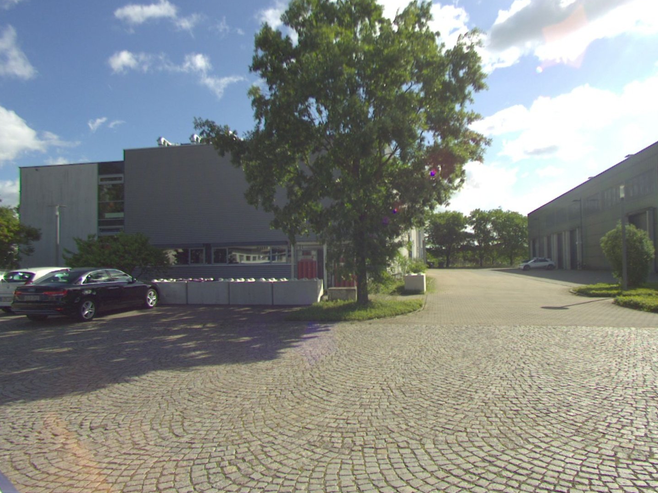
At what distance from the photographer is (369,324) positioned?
36.2 feet

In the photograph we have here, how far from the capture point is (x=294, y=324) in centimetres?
1138

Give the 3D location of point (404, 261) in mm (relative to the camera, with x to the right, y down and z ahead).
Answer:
(2358, 455, 14129)

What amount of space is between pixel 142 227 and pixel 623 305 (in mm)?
26471

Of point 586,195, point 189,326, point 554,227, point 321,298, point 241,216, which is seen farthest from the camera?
point 554,227

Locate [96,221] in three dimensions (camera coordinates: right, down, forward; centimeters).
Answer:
(-1518, -159, 3055)

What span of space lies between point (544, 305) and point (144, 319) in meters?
12.1

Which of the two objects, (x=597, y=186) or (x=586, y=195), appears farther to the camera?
(x=586, y=195)

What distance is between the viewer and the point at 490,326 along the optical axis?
1016cm

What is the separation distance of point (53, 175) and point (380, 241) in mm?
27079

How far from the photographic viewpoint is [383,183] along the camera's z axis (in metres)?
14.8

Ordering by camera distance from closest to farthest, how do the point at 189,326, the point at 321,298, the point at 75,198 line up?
the point at 189,326 → the point at 321,298 → the point at 75,198

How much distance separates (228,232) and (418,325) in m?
19.6

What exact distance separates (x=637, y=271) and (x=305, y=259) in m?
14.5

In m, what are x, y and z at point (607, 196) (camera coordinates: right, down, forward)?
(28.33, -4.90, 45.13)

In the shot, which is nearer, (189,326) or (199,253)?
(189,326)

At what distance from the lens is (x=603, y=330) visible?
9159 millimetres

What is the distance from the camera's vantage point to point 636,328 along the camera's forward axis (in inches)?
366

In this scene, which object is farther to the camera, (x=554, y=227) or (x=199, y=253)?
(x=554, y=227)

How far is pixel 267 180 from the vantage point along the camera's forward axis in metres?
13.0

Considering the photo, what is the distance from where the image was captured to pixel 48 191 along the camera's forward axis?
3153 centimetres

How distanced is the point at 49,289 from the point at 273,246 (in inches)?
629

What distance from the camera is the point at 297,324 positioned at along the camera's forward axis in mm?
11345
